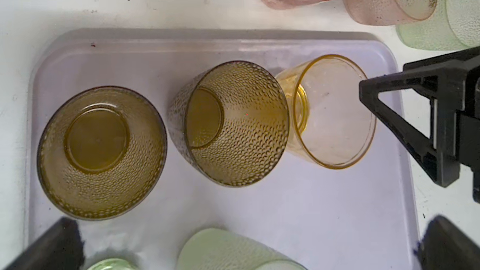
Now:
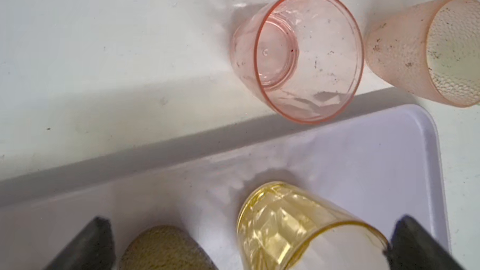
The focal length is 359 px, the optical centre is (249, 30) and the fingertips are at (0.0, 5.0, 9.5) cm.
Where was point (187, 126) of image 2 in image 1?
[221, 23]
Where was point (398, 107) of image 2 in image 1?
[368, 42]
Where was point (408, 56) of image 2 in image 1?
out of view
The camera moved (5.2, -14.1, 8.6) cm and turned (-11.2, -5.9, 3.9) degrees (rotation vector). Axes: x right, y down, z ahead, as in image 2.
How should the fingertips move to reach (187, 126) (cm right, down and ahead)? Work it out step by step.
Same point in image 1: (221, 23)
Lens distortion: small
With the camera's turn undone = (221, 23) rotated by (11.2, 5.9, -3.9) degrees = (255, -48)
Shift in y = -48 - 126 = -174 px
Pixels from centre = -48 - 30 = -78 px
Depth = (focal length * move down - pixels from centre * move ahead) / shift = (359 * (-14.1) - (-78) * 8.6) / (-174) = (-5061.9 - (-670.8)) / (-174) = -4391.1 / (-174) = 25.2 cm
Right of the camera ≈ -4.4 cm
Down from the camera ≈ 6.4 cm
From the fingertips = (right, down, depth) - fingertips = (-4.4, 6.4, 25.2) - (0.0, 5.0, 9.5) = (-4.4, 1.4, 15.7) cm
If I closed now, would that point be between the fingertips? no
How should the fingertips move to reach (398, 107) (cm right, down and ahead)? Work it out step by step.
Same point in image 1: (368, 42)
Lens distortion: small
With the camera's turn undone = (368, 42) rotated by (11.2, 5.9, -3.9) degrees = (411, -40)
Shift in y = -40 - 107 = -147 px
Pixels from centre = -40 - 30 = -70 px
Depth = (focal length * move down - pixels from centre * move ahead) / shift = (359 * (-14.1) - (-70) * 8.6) / (-147) = (-5061.9 - (-602)) / (-147) = -4459.9 / (-147) = 30.3 cm
Right of the camera ≈ 12.6 cm
Down from the camera ≈ 6.1 cm
From the fingertips = (right, down, depth) - fingertips = (12.6, 6.1, 30.3) - (0.0, 5.0, 9.5) = (12.6, 1.1, 20.8) cm
If I closed now, would that point be between the fingertips? no
